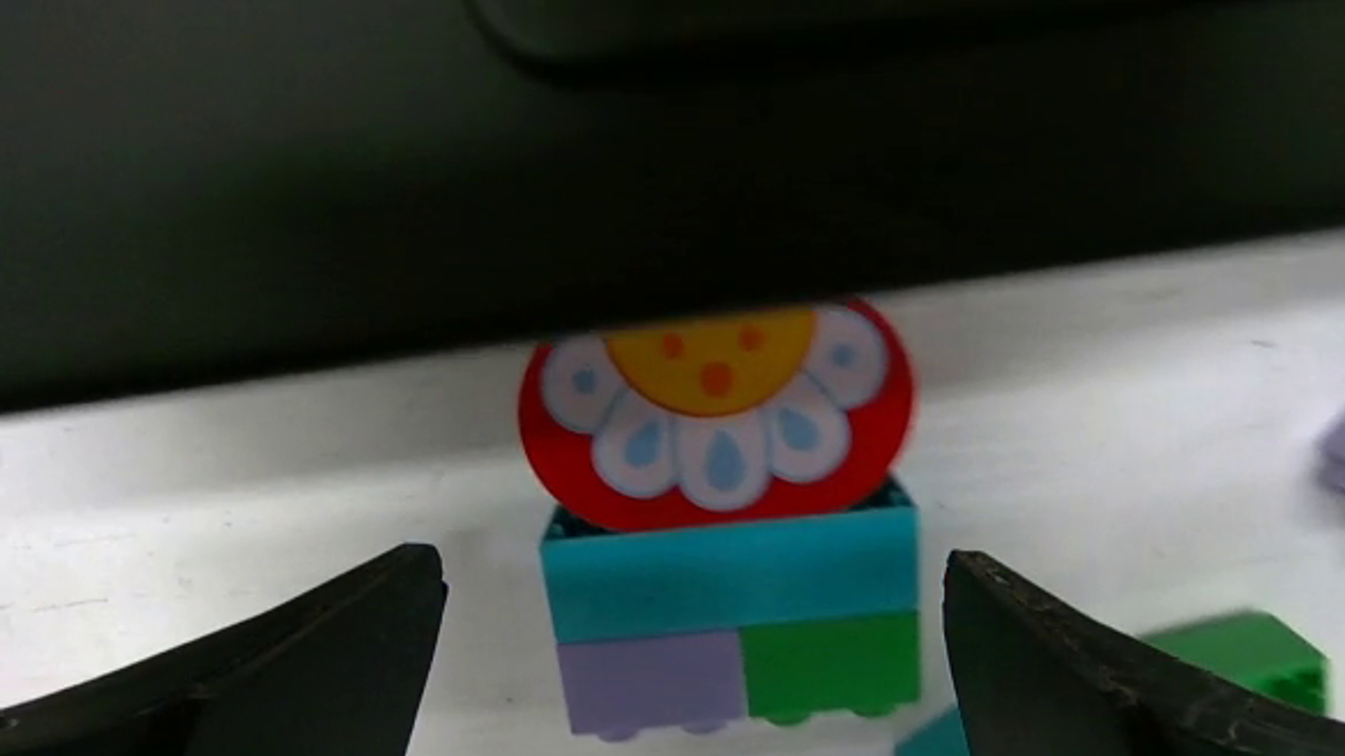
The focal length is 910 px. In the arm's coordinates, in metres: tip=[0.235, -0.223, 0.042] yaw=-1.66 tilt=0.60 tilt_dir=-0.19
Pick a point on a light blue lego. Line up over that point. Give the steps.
Light blue lego: pixel (837, 563)
Spot straight below the gripper: (686, 563)
Gap right in the image ≈ 0.025 m
Gap up in the image ≈ -0.001 m
Image right, in the arm's axes = (cos(yaw), sin(yaw)) = (cos(-1.66), sin(-1.66)) = (-0.089, -0.996)
Image up, in the arm's axes = (-sin(yaw), cos(yaw)) = (0.996, -0.089)
Move = gap right × image right + gap up × image up = 0.025 × (-0.089, -0.996) + (-0.001) × (0.996, -0.089) = (-0.003, -0.025) m
New position = tip + move = (0.235, -0.223) + (-0.003, -0.025) = (0.232, -0.248) m
Distance to move = √((-0.003)² + (-0.025)²) = 0.025 m
Already lined up (within 0.02 m)? 0.025 ≥ 0.02, so no
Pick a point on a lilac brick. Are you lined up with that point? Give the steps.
Lilac brick: pixel (627, 688)
Spot straight below the gripper: (686, 563)
Gap right in the image ≈ -0.011 m
Gap up in the image ≈ -0.024 m
Image right, in the arm's axes = (cos(yaw), sin(yaw)) = (cos(-1.66), sin(-1.66)) = (-0.089, -0.996)
Image up, in the arm's axes = (-sin(yaw), cos(yaw)) = (0.996, -0.089)
Move = gap right × image right + gap up × image up = -0.011 × (-0.089, -0.996) + (-0.024) × (0.996, -0.089) = (-0.023, 0.013) m
New position = tip + move = (0.235, -0.223) + (-0.023, 0.013) = (0.212, -0.210) m
Distance to move = √((-0.023)² + 0.013²) = 0.026 m
Lined up (within 0.02 m)? 0.026 ≥ 0.02, so no
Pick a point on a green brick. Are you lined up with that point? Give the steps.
Green brick: pixel (857, 664)
Spot straight below the gripper: (686, 563)
Gap right in the image ≈ 0.030 m
Gap up in the image ≈ -0.020 m
Image right, in the arm's axes = (cos(yaw), sin(yaw)) = (cos(-1.66), sin(-1.66)) = (-0.089, -0.996)
Image up, in the arm's axes = (-sin(yaw), cos(yaw)) = (0.996, -0.089)
Move = gap right × image right + gap up × image up = 0.030 × (-0.089, -0.996) + (-0.020) × (0.996, -0.089) = (-0.023, -0.028) m
New position = tip + move = (0.235, -0.223) + (-0.023, -0.028) = (0.212, -0.251) m
Distance to move = √((-0.023)² + (-0.028)²) = 0.036 m
Lined up (within 0.02 m)? 0.036 ≥ 0.02, so no
